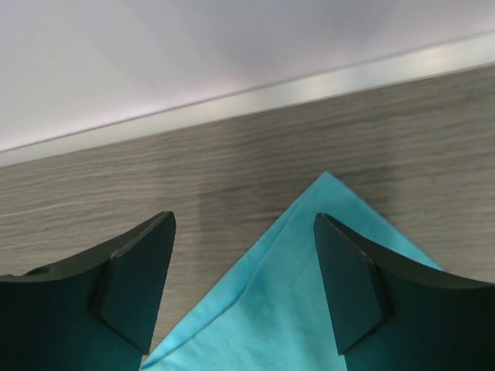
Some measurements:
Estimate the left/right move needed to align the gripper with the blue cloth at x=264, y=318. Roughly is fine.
right: 1 centimetre
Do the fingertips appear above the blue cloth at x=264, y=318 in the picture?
yes
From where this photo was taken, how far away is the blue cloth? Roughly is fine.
16 centimetres
